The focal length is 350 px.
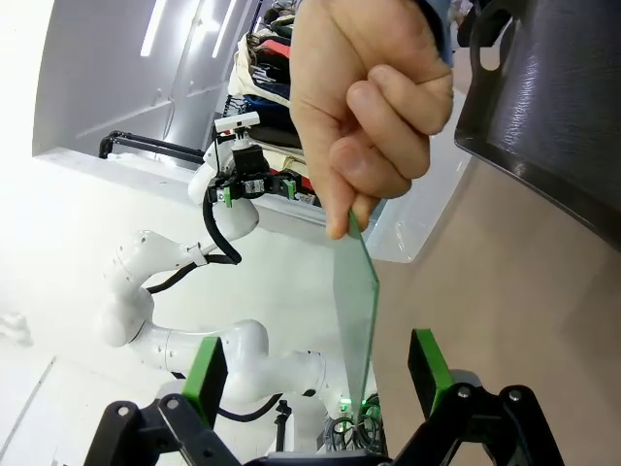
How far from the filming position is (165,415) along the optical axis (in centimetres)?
8.8

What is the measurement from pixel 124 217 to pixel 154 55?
1.992 metres

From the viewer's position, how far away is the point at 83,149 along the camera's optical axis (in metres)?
2.209

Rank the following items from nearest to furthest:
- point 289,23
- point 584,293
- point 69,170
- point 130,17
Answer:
point 584,293, point 289,23, point 69,170, point 130,17

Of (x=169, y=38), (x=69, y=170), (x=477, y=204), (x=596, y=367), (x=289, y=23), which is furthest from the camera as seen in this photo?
(x=169, y=38)

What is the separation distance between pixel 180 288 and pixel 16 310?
69.98 inches

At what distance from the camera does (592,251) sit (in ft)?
0.782

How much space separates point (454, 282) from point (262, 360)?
52.4 centimetres

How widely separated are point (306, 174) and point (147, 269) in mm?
1250

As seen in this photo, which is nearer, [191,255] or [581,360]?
[581,360]

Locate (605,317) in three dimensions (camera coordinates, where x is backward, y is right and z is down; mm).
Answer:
(-205, 239, 63)

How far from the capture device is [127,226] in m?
1.803

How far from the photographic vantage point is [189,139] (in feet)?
16.747

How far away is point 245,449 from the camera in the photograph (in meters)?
2.283

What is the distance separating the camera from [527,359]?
0.921ft

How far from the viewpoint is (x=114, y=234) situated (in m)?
1.825

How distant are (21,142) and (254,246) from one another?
63.60 inches

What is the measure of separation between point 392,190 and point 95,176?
1.969 metres

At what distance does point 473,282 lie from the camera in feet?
1.344

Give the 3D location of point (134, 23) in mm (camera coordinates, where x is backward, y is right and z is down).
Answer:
(-2165, -1409, -1727)

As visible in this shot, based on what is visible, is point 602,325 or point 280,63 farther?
point 280,63

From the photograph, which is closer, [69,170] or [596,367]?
[596,367]

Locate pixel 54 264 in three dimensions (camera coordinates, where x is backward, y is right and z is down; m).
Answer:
(-1.943, -1.751, 0.166)
